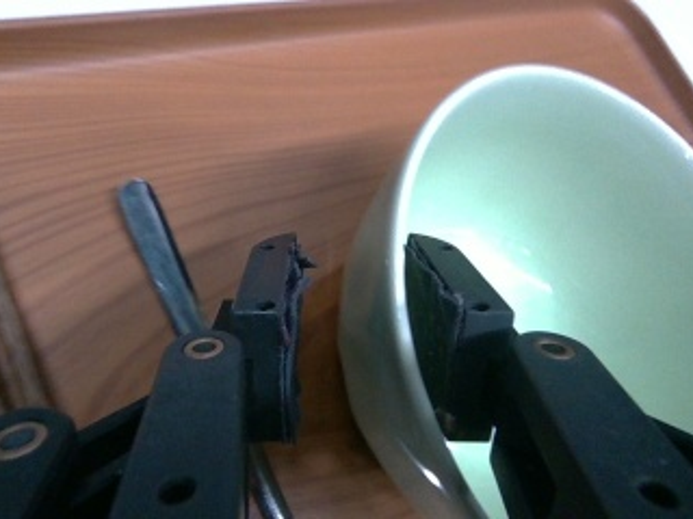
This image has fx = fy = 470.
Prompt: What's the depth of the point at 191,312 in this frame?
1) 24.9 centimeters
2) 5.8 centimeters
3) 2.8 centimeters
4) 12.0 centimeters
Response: 4

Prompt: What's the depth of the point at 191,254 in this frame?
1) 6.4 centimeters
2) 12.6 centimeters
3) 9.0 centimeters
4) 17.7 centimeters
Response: 2

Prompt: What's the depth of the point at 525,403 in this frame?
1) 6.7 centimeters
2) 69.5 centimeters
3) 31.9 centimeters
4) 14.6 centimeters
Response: 1

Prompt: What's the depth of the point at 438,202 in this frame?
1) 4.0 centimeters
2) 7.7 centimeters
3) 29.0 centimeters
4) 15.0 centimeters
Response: 4

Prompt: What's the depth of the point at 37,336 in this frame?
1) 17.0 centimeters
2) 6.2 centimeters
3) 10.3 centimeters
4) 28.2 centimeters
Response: 3

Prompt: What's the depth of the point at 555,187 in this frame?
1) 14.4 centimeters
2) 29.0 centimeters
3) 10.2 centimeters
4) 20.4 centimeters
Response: 1

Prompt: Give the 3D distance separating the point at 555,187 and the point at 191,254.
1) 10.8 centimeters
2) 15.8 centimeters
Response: 1

